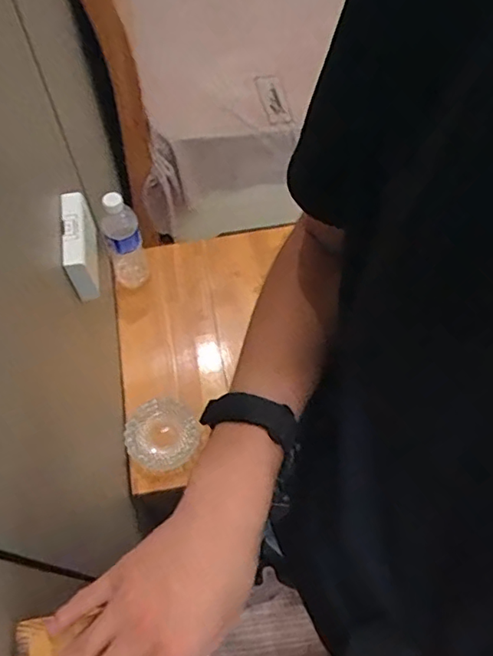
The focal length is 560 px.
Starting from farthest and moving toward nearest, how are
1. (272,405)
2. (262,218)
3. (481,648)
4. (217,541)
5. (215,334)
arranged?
(262,218), (215,334), (272,405), (217,541), (481,648)

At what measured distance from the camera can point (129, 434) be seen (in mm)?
960

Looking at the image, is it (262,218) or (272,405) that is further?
(262,218)

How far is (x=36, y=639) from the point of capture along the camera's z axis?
0.373m

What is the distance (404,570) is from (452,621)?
35 mm

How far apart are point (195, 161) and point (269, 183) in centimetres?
28.6

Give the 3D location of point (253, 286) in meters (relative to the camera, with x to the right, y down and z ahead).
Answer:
(0.014, -0.084, 1.128)

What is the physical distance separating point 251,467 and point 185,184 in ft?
3.949

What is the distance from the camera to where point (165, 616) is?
0.335 metres

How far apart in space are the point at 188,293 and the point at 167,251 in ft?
0.333

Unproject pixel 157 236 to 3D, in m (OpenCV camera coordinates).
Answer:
(-0.261, -0.269, 1.639)

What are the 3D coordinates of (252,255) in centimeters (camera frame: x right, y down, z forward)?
(1.2, -14.7, 113.2)

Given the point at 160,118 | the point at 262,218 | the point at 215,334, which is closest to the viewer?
the point at 215,334

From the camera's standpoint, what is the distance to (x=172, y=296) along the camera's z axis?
109.7 centimetres

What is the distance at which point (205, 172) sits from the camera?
145.4 cm

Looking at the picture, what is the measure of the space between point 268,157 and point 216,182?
15.5 cm

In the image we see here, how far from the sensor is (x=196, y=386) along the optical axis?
1.043 m

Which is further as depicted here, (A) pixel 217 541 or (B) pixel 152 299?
(B) pixel 152 299

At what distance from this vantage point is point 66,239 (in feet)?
2.365

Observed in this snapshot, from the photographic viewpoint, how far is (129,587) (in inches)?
13.80

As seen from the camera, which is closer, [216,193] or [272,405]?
[272,405]

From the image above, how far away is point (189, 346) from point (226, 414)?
2.256ft

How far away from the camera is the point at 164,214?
156.8 cm
